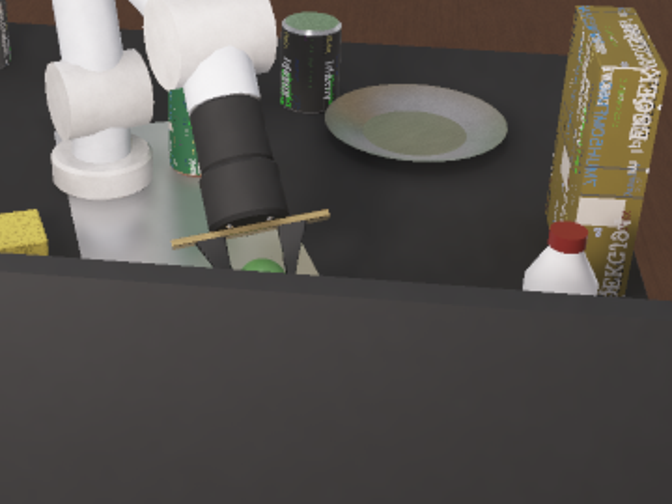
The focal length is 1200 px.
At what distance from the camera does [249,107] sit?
1.01m

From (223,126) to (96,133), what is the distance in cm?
30.6

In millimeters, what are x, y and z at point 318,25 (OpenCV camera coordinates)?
(-21, -276, 1450)

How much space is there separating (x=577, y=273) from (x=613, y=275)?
20.7cm

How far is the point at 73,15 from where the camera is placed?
3.987ft

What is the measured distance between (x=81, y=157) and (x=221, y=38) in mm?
331

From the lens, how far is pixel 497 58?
5.487ft

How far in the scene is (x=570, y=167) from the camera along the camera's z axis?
116.5 cm

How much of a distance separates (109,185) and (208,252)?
0.31 meters

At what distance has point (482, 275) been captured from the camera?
1.19 meters

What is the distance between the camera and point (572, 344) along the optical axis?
2.210 feet

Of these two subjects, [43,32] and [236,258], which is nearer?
[236,258]

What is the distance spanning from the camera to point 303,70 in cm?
145.5

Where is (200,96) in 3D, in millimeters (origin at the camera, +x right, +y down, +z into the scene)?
(-114, -132, 1007)

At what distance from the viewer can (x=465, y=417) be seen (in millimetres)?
705
